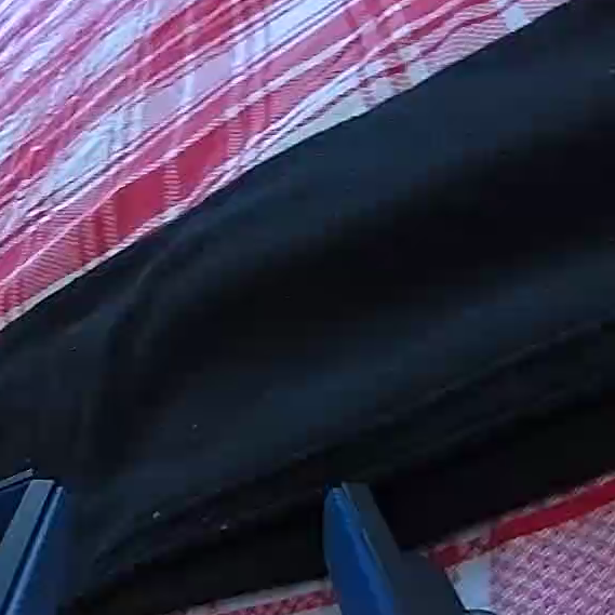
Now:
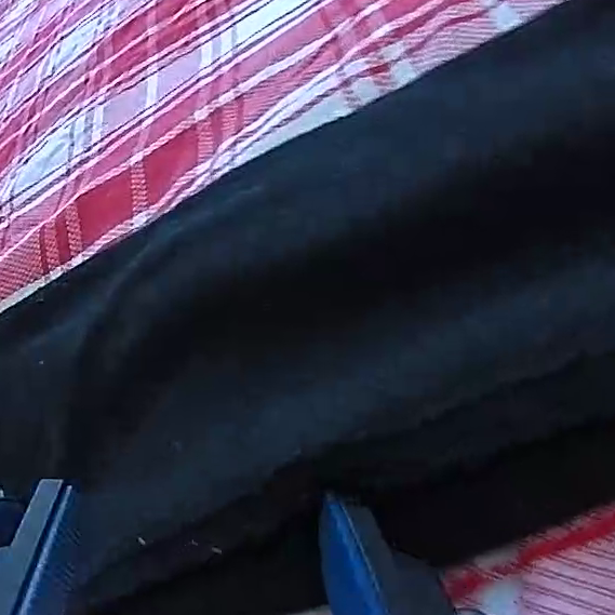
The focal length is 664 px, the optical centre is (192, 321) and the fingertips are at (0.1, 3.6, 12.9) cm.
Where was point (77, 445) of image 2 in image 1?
[108, 430]
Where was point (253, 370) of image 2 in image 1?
[274, 358]
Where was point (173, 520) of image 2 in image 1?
[189, 498]
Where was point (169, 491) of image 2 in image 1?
[189, 471]
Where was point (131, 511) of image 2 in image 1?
[152, 491]
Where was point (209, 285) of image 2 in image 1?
[232, 277]
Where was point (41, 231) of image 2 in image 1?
[80, 225]
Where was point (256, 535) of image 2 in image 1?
[266, 514]
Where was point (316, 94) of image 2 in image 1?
[337, 93]
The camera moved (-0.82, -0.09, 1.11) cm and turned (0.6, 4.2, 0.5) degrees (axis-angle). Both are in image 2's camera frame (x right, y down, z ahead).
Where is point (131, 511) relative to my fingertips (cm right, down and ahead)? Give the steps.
Same point in image 1: (152, 491)
Lens distortion: small
Without the rotation = (152, 491) rotated by (-0.6, -4.2, -0.5) degrees = (104, 500)
Disparity in x = 104 - 131 = -27 px
Pixels from centre = 104 - 192 = -88 px
Depth = (focal length × move right - pixels from centre × move ahead) / disparity = (664 × (-0.82) - (-88) × 1.11) / (-27) = (-544.48 - (-97.68)) / (-27) = -446.8 / (-27) = 16.5 cm
Right of the camera ≈ -1.6 cm
Down from the camera ≈ 4.9 cm
Offset = (right, down, depth) - fingertips = (-1.6, 4.9, 16.5) - (0.1, 3.6, 12.9) = (-1.7, 1.3, 3.6) cm
Between the fingers? no
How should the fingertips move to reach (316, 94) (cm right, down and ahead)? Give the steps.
Same point in image 1: (337, 93)
Lens distortion: too large to triangulate
Depth ≈ 22.0 cm
Right of the camera ≈ 4.3 cm
Down from the camera ≈ -7.9 cm
Offset = (right, down, depth) - fingertips = (4.3, -7.9, 22.0) - (0.1, 3.6, 12.9) = (4.2, -11.5, 9.1) cm
Between the fingers? no
